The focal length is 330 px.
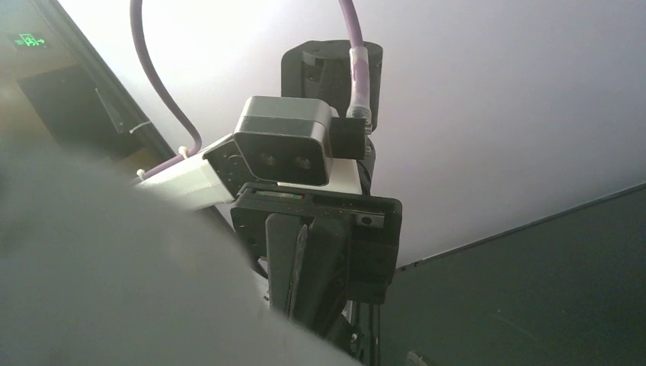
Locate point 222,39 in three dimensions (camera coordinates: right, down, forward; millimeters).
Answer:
(-180, -268, 608)

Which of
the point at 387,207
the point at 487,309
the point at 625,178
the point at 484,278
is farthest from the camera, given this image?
the point at 625,178

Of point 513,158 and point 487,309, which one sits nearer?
point 487,309

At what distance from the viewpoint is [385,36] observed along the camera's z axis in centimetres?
55.2

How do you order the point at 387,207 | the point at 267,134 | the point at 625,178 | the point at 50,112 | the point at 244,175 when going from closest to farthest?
the point at 267,134
the point at 387,207
the point at 244,175
the point at 625,178
the point at 50,112

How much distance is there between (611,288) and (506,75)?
1.138ft

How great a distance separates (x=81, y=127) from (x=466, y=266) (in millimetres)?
864

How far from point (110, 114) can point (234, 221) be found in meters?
0.67

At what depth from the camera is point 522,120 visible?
1.882 feet

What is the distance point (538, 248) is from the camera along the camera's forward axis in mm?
541

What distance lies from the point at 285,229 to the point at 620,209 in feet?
1.99

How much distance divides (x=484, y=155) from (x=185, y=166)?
0.53 metres

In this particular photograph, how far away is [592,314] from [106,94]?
2.974 ft

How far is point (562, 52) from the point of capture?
0.52 m

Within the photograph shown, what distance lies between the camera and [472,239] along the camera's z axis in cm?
68.6

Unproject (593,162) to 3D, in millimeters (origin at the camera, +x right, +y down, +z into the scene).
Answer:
(491, -39, 583)

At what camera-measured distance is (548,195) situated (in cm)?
62.1

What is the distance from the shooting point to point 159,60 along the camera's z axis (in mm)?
646

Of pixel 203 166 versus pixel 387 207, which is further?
pixel 203 166

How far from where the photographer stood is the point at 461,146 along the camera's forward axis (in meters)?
0.61

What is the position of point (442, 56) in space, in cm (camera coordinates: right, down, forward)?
(20.6, -21.5, 55.1)

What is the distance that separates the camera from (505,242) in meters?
0.59

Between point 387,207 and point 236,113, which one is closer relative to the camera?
point 387,207
